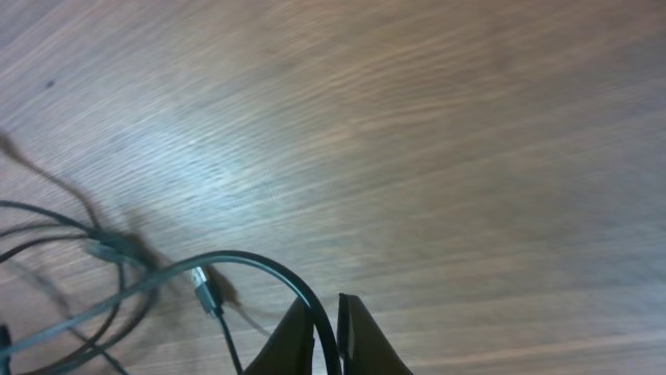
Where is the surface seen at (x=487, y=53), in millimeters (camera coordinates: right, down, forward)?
(69, -58, 146)

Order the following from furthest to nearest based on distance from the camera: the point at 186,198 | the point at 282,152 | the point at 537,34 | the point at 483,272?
the point at 186,198 → the point at 282,152 → the point at 483,272 → the point at 537,34

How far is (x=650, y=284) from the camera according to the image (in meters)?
0.14

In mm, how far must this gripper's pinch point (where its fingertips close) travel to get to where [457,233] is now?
91

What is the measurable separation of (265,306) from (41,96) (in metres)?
0.21

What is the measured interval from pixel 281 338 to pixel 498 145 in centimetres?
12.9

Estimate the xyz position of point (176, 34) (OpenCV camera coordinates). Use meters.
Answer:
(-0.088, -0.087, 0.191)

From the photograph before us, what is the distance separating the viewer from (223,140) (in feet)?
0.63

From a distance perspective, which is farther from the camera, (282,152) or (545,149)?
(282,152)

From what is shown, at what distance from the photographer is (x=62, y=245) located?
247mm

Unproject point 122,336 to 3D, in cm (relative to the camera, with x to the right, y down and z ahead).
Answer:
(-15.1, 10.9, 24.3)

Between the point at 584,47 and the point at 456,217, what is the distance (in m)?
0.09

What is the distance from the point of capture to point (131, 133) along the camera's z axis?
0.696ft

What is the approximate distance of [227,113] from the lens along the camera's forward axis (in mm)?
189

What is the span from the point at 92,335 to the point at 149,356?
0.178ft

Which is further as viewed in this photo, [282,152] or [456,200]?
[282,152]

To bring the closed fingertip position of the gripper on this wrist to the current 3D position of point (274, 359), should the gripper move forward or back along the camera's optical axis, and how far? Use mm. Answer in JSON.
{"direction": "back", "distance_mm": 36}

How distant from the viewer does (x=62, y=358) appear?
0.27m

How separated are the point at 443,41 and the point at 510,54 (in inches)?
1.13

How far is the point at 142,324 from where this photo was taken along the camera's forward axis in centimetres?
23.5

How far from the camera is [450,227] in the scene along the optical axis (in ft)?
0.53

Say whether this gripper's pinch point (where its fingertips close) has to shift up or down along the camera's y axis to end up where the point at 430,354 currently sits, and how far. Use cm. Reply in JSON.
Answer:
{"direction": "down", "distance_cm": 5.3}

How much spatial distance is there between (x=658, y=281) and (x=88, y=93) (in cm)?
32.0

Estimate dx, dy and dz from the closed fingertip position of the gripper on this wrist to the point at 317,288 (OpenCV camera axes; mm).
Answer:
(-6, 22, 94)

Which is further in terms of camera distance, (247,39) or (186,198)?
(186,198)

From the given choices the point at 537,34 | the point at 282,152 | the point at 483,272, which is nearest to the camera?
the point at 537,34

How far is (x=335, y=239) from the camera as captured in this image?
18.1cm
